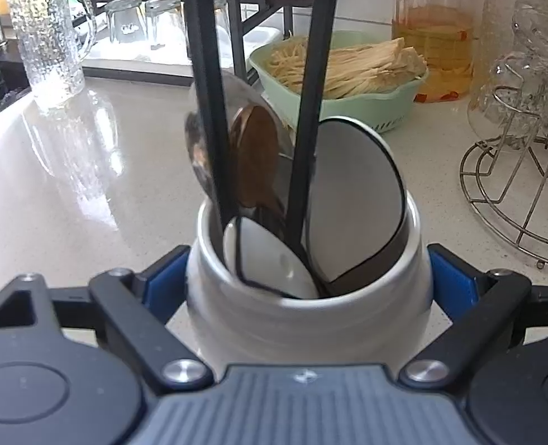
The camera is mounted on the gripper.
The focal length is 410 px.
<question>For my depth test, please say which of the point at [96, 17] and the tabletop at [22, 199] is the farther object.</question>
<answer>Farther: the point at [96, 17]</answer>
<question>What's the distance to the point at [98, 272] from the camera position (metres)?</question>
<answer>Roughly 0.272 m.</answer>
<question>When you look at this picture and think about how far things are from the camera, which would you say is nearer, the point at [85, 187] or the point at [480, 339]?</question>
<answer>The point at [480, 339] is closest.</answer>
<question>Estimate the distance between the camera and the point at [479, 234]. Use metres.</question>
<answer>The camera is 0.273 m from the point at [479, 234].</answer>
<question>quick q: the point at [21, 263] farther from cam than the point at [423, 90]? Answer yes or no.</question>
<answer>No.</answer>
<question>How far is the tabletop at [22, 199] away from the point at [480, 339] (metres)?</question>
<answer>That's roughly 0.378 m.</answer>
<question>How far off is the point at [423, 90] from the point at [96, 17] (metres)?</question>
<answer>Straight line: 0.453 m.</answer>
